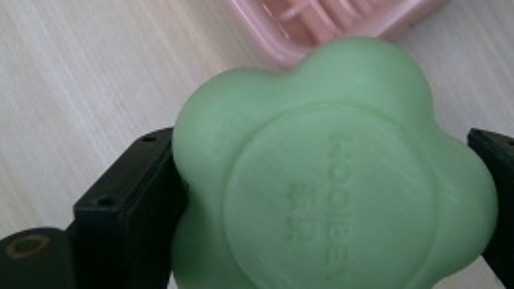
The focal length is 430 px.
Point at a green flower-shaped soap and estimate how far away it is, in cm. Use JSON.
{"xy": [339, 213], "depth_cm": 6.8}
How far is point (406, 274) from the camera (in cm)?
7.0
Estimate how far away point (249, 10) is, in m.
0.132
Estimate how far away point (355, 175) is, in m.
0.068
